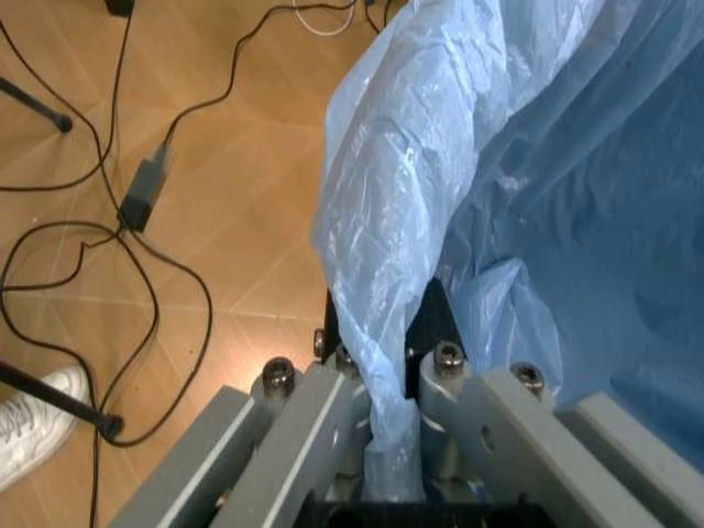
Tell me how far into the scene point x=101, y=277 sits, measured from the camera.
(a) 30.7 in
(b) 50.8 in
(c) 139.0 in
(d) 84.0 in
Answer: (a)
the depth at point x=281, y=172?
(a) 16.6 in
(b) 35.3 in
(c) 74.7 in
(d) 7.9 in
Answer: (b)
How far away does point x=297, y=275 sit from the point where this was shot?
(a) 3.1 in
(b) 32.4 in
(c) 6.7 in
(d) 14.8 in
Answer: (b)
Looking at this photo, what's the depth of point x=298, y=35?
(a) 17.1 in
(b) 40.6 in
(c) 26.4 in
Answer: (b)
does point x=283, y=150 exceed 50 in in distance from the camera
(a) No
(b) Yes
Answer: (a)
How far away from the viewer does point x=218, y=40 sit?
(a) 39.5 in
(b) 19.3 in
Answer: (a)
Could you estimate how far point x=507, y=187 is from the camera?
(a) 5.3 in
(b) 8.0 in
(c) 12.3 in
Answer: (b)
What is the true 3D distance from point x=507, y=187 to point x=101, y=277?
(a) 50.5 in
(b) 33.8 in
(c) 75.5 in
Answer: (b)
